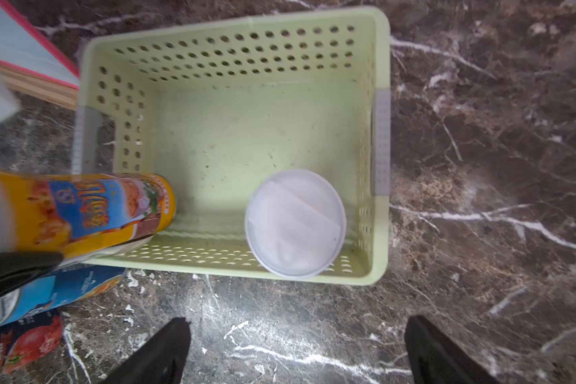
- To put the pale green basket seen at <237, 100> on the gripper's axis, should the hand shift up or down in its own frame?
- up
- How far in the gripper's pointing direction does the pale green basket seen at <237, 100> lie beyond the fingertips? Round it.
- 0.25 metres
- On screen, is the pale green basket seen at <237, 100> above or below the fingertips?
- above
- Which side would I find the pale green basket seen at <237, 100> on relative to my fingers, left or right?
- left
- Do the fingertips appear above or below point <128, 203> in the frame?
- below
